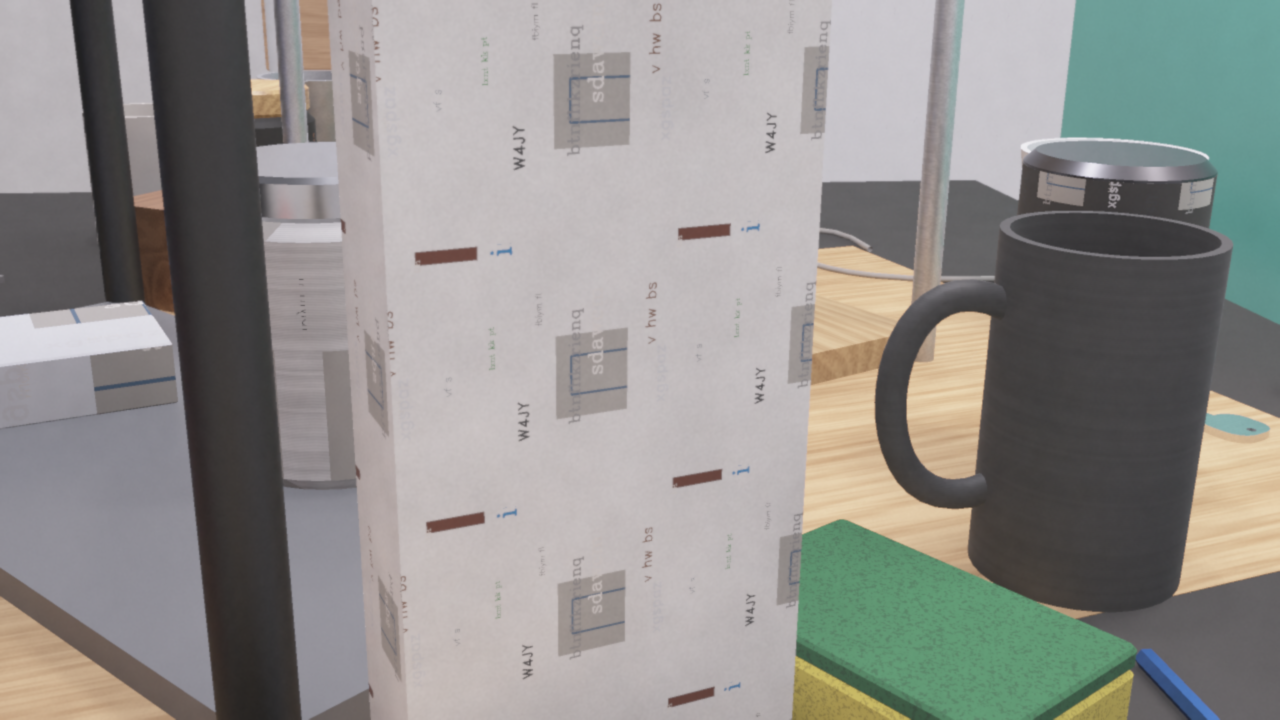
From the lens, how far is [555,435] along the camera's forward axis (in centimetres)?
25.5

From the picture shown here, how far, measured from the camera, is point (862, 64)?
303.1cm

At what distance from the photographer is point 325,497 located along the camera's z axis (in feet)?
1.458

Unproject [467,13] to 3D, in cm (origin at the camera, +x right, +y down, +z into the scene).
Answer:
(-3.0, -5.9, 22.4)

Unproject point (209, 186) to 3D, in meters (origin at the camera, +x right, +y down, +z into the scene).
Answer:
(-0.086, -0.034, 0.259)

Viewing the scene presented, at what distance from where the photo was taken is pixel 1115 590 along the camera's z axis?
1.297 feet

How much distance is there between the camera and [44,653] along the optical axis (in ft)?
1.207

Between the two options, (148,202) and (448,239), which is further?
(148,202)

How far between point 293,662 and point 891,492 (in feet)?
0.820

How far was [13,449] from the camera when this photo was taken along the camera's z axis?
0.481 meters

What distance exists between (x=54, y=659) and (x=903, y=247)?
0.619 m

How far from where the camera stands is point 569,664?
0.273 meters

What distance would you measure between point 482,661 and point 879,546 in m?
0.151

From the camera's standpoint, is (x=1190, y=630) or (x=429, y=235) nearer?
(x=429, y=235)

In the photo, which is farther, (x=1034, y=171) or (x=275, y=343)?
(x=1034, y=171)

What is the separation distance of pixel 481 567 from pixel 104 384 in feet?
1.034

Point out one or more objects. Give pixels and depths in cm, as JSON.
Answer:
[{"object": "mug", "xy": [1077, 404], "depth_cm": 38.0}]

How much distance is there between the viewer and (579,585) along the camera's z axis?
0.268 m
